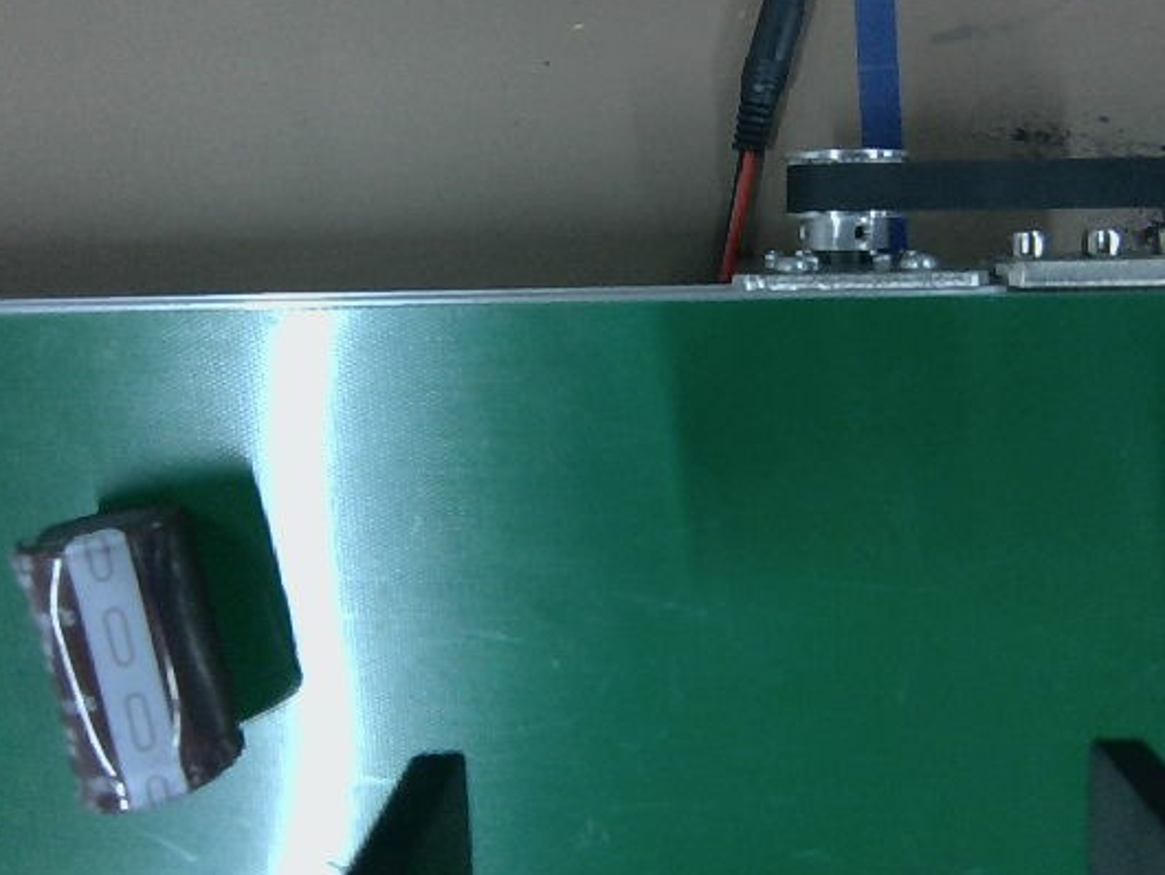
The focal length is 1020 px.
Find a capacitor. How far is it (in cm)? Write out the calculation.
Pixel: (124, 667)
Opposite edges: (93, 516), (173, 799)
Size in the image = sqrt((173 - 93)^2 + (799 - 516)^2) = 294 px
Real size ≈ 6.0 cm
Depth = focal length * real size / size in the image = 1020 * 6.0 / 294 = 20.8 cm
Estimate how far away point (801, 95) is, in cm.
25.3
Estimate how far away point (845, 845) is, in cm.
20.9
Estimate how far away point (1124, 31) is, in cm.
24.9
